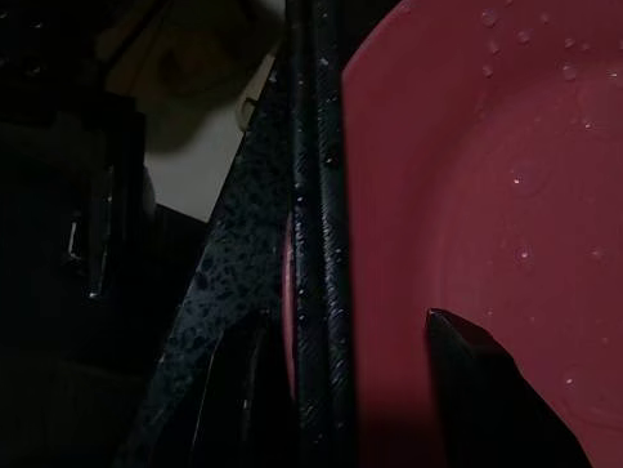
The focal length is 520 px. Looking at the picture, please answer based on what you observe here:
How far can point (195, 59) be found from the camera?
2.872ft

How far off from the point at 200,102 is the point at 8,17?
2.557 feet

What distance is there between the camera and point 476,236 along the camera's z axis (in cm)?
12.4

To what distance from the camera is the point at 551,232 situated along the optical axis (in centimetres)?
12.7

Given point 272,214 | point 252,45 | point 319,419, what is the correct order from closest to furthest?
point 319,419, point 272,214, point 252,45

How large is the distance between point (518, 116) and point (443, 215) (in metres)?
0.033

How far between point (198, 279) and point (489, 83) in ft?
0.261

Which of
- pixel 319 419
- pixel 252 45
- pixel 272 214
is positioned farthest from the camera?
pixel 252 45

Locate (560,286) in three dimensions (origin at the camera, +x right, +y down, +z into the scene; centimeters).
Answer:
(5.9, 1.2, 12.4)

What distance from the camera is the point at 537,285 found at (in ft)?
0.403

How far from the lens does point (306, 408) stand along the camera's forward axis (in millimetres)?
86

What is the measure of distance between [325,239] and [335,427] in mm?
33

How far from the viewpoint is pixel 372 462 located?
91 mm

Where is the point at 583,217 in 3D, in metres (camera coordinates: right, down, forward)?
(0.067, -0.004, 0.130)

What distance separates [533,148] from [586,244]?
2.7 centimetres

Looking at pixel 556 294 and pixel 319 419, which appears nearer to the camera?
pixel 319 419

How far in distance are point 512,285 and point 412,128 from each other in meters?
0.044

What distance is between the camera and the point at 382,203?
110mm

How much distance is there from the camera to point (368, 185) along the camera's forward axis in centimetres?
10.8

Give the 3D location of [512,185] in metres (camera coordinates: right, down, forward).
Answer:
(0.049, -0.012, 0.128)

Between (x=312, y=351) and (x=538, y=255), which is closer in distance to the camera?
(x=312, y=351)

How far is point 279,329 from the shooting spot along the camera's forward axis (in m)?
0.108
